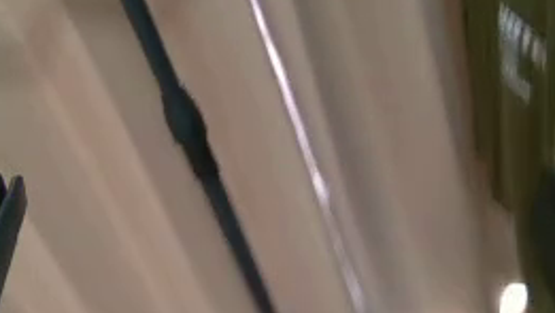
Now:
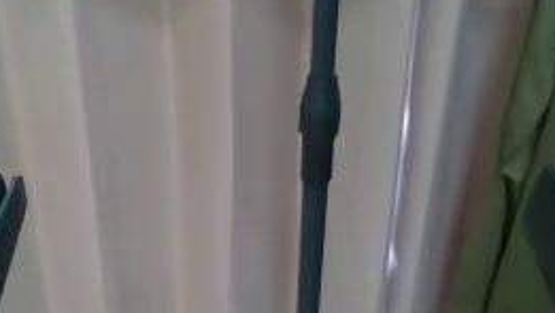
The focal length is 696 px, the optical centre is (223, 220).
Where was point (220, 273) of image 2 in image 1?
[182, 262]
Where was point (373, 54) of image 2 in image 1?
[227, 30]
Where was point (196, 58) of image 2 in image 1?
[78, 97]
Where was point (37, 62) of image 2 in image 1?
out of view
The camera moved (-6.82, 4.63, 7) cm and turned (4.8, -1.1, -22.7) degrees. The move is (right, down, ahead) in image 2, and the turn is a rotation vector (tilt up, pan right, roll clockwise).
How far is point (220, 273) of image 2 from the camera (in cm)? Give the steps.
Match in image 1: (182, 262)
Lens distortion: small
With the camera's turn undone = (182, 262) rotated by (-4.8, 1.1, 22.7) degrees = (170, 303)
Shift in x = 170 − 220 = -50 px
Pixels from centre = 170 − 223 = -53 px
Depth = (focal length × move right − pixels from centre × move ahead) / shift = (696 × (-6.82) − (-53) × 7) / (-50) = (-4746.72 − (-371)) / (-50) = -4375.72 / (-50) = 87.5 cm
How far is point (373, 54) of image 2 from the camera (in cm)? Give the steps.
Match in image 1: (227, 30)
Lens distortion: small
With the camera's turn undone = (227, 30) rotated by (-4.8, 1.1, 22.7) degrees = (300, 108)
Shift in x = 300 − 373 = -73 px
Pixels from centre = 300 − 223 = 77 px
Depth = (focal length × move right − pixels from centre × move ahead) / shift = (696 × (-6.82) − 77 × 7) / (-73) = (-4746.72 − 539) / (-73) = -5285.72 / (-73) = 72.4 cm
